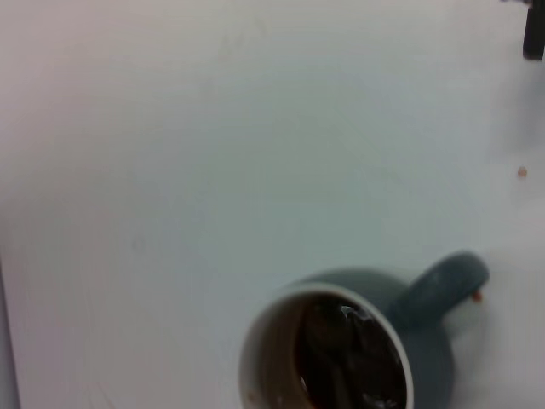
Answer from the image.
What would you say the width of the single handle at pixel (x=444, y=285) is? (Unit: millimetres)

19 mm.

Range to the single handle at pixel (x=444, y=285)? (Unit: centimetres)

21.5 cm.

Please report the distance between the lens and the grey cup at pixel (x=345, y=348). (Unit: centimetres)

28.6 cm.

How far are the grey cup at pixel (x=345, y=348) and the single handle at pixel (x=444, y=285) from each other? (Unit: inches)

3.5 in.

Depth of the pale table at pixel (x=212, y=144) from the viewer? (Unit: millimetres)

349 mm.

